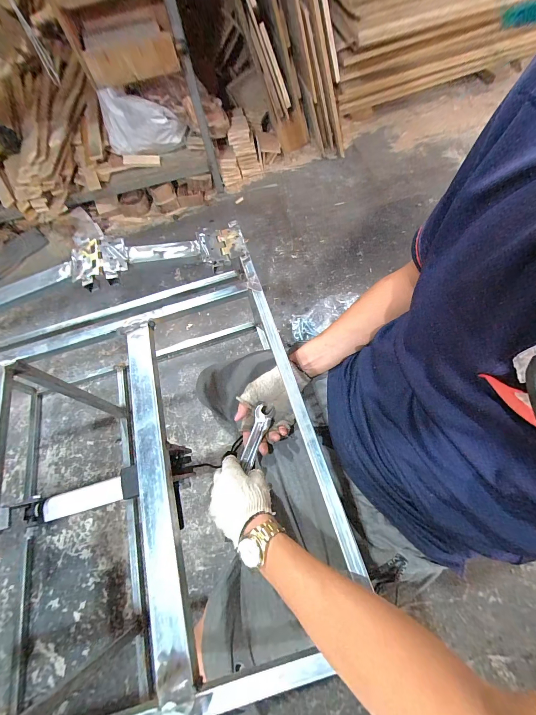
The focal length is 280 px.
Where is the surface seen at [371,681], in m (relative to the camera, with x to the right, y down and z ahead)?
(0.087, 0.273, 0.236)

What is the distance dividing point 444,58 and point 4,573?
2102mm

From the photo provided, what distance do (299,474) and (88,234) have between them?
1248 millimetres

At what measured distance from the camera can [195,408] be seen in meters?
0.806

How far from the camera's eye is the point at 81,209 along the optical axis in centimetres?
115.8

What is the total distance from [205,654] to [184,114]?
143.3cm

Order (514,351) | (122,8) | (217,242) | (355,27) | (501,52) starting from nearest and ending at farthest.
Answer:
1. (514,351)
2. (217,242)
3. (122,8)
4. (355,27)
5. (501,52)

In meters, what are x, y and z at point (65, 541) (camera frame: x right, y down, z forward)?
(-0.495, 0.449, 0.684)

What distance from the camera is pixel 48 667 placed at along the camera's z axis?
589 millimetres

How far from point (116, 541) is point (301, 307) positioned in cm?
80.1

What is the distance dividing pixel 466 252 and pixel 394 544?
1.192 ft

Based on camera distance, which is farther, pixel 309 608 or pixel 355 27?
pixel 355 27

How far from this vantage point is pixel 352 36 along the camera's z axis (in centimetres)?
95.8

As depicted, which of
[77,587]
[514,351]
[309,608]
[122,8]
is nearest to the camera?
[514,351]

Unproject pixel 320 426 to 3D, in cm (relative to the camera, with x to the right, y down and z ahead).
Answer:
(9.2, 12.1, 49.0)

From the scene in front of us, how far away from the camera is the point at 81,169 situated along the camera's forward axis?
1035 mm

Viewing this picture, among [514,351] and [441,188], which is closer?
[514,351]

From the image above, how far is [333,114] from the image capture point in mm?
1063

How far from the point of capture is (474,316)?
240 millimetres

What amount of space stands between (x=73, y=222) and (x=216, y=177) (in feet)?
2.116

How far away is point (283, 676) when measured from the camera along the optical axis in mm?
285

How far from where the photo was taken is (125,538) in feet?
2.224

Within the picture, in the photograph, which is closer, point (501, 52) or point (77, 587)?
point (77, 587)
